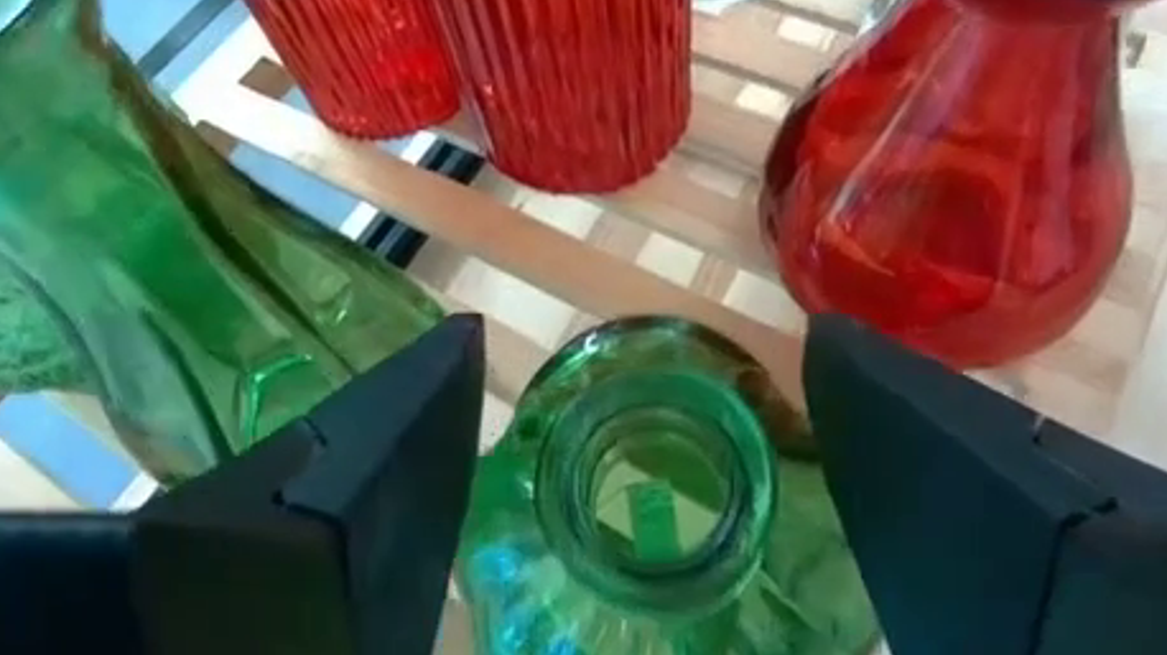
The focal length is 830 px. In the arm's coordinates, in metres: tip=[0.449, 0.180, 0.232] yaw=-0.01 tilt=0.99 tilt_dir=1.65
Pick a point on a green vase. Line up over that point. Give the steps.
Green vase: pixel (653, 533)
Spot straight below the gripper: (704, 641)
Offset right in the picture ≈ -0.002 m
Offset up in the picture ≈ -0.024 m (as if seen from straight overhead; perspective puts the point's pixel above the landing spot)
Picture right, in the arm's axes = (cos(yaw), sin(yaw)) = (cos(-0.01), sin(-0.01)) = (1.000, -0.010)
Picture up, in the arm's axes = (-sin(yaw), cos(yaw)) = (0.010, 1.000)
Move = offset right × picture right + offset up × picture up = -0.002 × (1.000, -0.010) + (-0.024) × (0.010, 1.000) = (-0.002, -0.024) m
Target = tip + move = (0.449, 0.180) + (-0.002, -0.024) = (0.447, 0.156) m
Distance to move = √((-0.002)² + (-0.024)²) = 0.024 m
Lined up before the move (within 0.02 m)? 0.024 ≥ 0.02, so no
